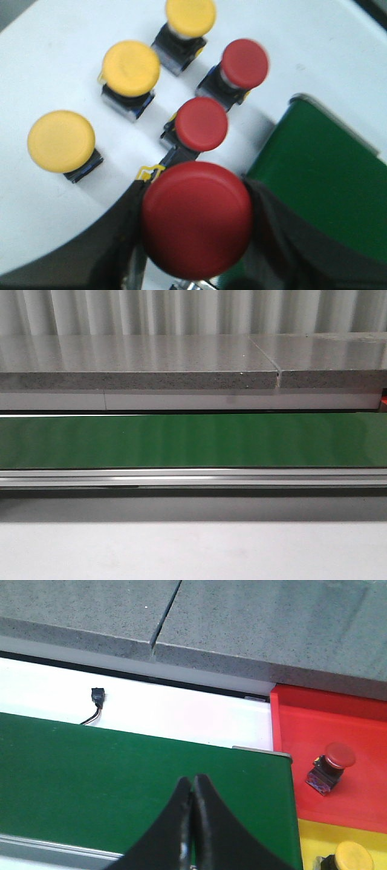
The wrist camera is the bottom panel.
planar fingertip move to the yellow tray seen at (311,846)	0.146 m right / 0.212 m down
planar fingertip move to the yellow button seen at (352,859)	0.155 m right / 0.164 m down
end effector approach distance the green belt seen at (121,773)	0.204 m
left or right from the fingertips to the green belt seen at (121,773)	left
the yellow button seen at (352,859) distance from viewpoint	0.297 m
